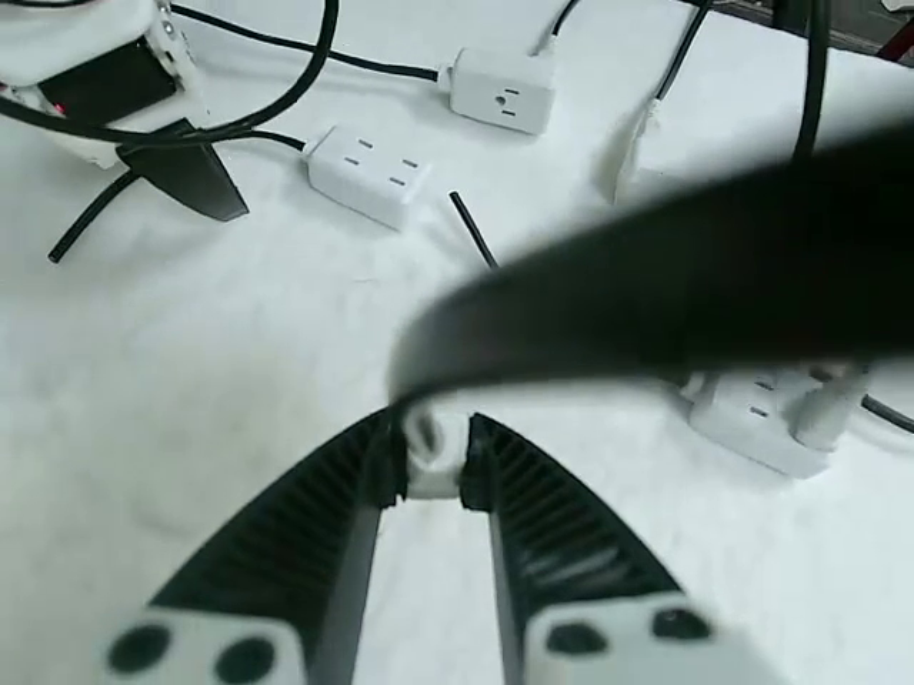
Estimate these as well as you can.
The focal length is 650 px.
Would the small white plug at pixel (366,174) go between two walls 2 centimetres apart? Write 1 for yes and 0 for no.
0

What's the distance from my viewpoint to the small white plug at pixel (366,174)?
27.1 centimetres

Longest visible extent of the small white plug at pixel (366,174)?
5.1 centimetres

